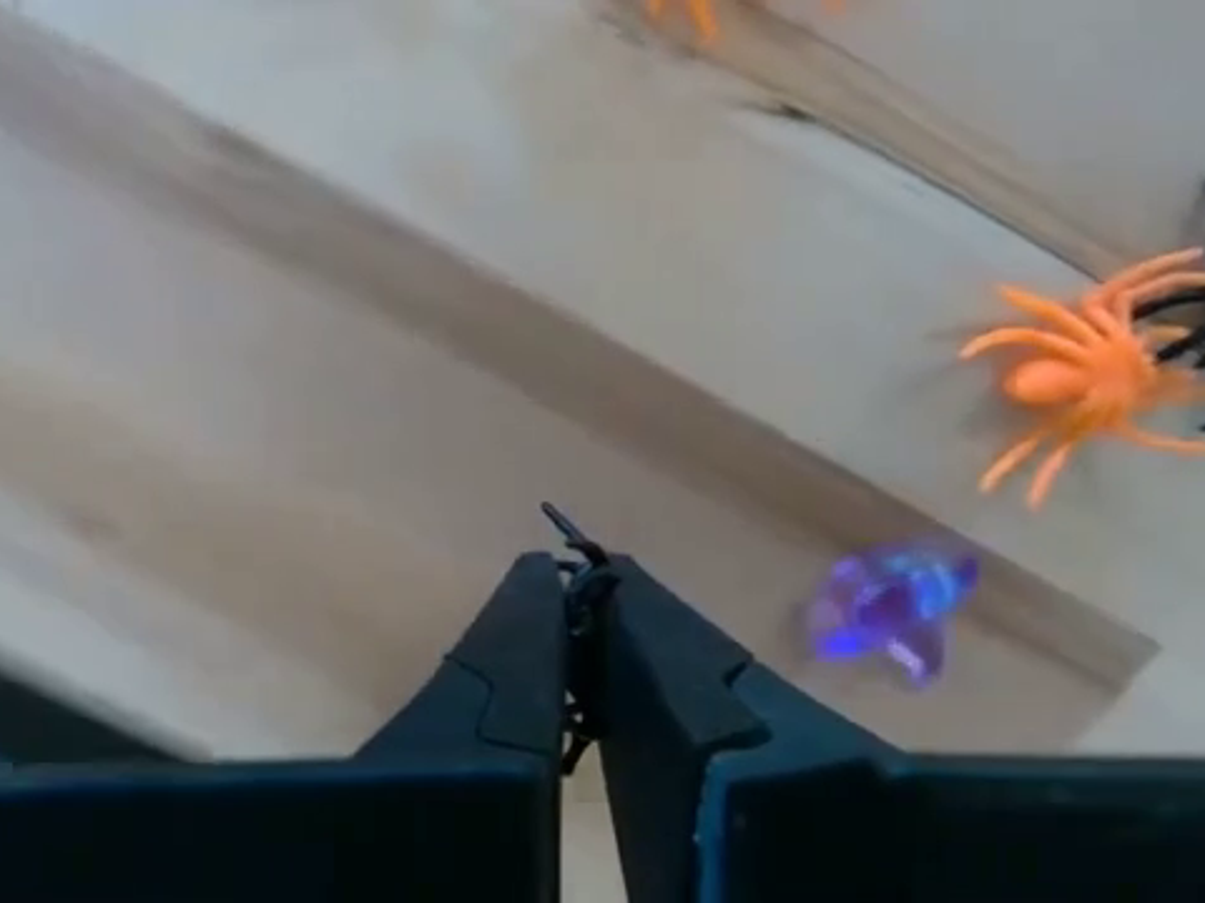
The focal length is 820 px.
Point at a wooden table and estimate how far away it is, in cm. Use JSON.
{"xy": [194, 352], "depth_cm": 11.7}
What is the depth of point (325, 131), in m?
0.105
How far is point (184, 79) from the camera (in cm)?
10.5
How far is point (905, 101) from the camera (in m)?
0.099
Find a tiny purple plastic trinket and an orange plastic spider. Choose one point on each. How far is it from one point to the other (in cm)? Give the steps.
Tiny purple plastic trinket: at (887, 610), depth ≈ 12.1 cm
Orange plastic spider: at (1078, 369), depth ≈ 10.7 cm
Difference in the image plane ≈ 3.9 cm
Depth difference = 12.1 − 10.7 = 1.4 cm
Straight-line distance = √(difference in the image plane² + depth difference²) = √(3.9² + 1.4²) = 4.1 cm
